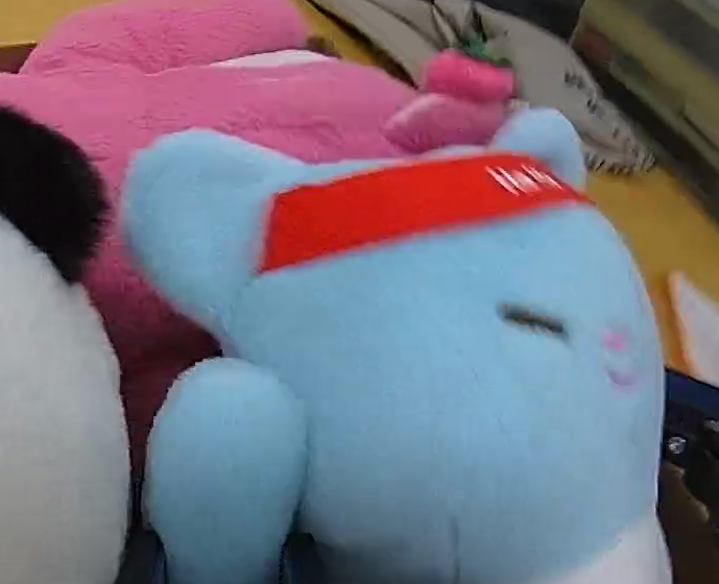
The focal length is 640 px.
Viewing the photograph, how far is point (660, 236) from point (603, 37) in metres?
0.370

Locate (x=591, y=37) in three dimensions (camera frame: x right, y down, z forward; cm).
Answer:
(34.2, -36.4, 82.3)

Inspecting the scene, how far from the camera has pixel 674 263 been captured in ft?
1.848

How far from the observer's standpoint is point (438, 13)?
685mm

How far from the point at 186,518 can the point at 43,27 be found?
52.7 cm

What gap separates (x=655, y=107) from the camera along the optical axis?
2.501 feet

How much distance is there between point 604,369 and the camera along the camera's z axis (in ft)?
0.384

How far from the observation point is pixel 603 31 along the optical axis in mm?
805

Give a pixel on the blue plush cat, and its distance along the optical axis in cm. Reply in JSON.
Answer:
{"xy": [438, 415], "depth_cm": 10.5}

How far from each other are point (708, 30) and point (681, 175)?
0.193 meters

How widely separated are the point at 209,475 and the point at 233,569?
0.061ft

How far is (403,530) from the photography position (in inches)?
4.13

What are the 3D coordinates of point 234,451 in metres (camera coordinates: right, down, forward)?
(-0.020, 0.025, 0.099)

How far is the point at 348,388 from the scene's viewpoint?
109mm

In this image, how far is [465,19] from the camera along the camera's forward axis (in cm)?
65.2

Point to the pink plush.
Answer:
(188, 102)
